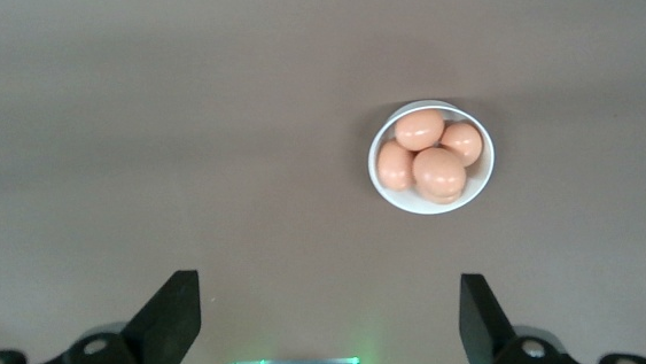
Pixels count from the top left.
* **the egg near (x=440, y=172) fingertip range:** 9.5 inches.
